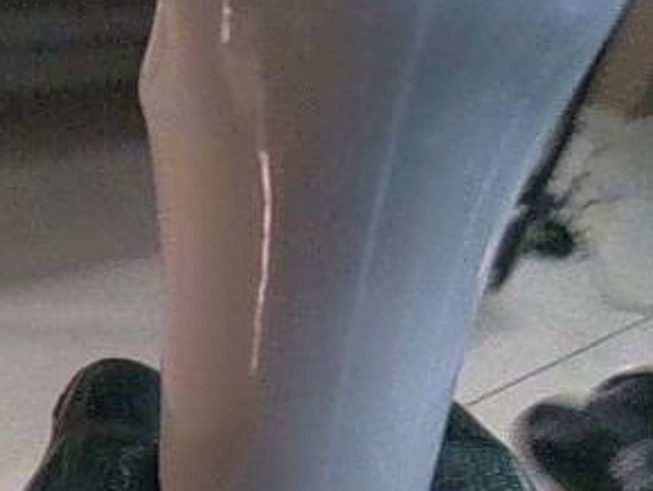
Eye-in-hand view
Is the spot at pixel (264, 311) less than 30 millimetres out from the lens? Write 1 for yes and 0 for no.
0

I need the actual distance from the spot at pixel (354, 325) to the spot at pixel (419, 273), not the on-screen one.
About 5 millimetres.

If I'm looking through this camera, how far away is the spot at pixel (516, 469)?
About 71 millimetres.

